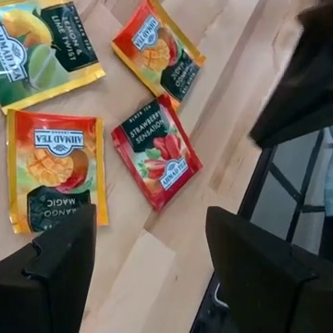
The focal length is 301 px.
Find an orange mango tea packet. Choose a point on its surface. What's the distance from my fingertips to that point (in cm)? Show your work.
Where the fingertips would meet: pixel (158, 221), depth ~ 11.0 cm
Orange mango tea packet: pixel (56, 167), depth ~ 19.5 cm
Forward = object depth - fingertip depth = 19.5 - 11.0 = 8.5 cm
Right of the fingertips ~ -5.9 cm
Down from the fingertips ~ -2.0 cm
Distance = sqrt(forward**2 + right**2 + down**2) = sqrt(8.5**2 + (-5.9)**2 + (-2.0)**2) = 10.5 cm
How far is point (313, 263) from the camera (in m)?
0.07
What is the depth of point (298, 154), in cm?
201.7
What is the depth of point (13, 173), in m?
0.18
